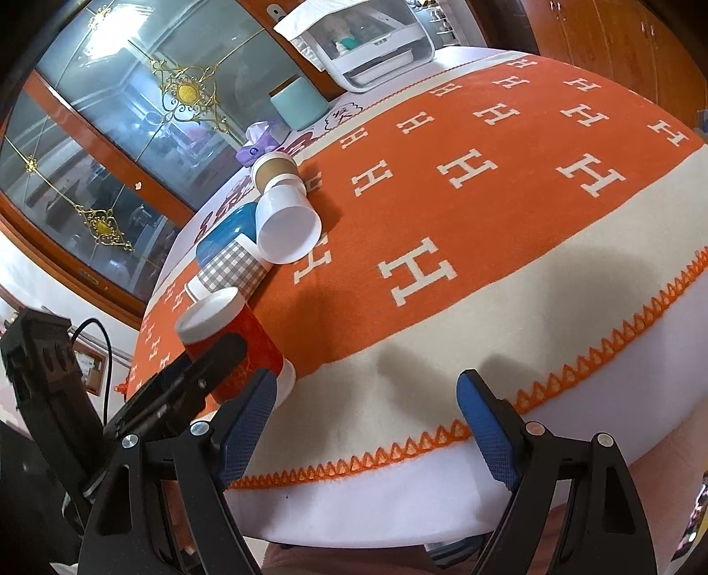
viewer distance to the spot at (367, 370) - 17.5 centimetres
camera depth of the spot at (419, 105) - 33.0 centimetres
distance from camera to the spot at (352, 270) - 22.7 centimetres
camera-to-spot at (371, 255) distance - 22.3 centimetres
camera range to the spot at (275, 197) - 25.9 centimetres
